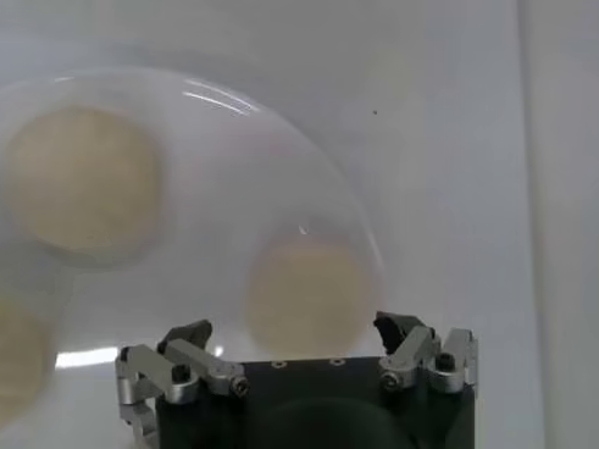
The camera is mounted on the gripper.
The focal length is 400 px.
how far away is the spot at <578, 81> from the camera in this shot 38.6 cm
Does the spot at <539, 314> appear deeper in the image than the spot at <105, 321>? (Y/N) Y
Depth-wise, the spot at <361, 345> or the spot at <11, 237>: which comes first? The spot at <11, 237>
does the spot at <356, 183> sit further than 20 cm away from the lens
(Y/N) Y
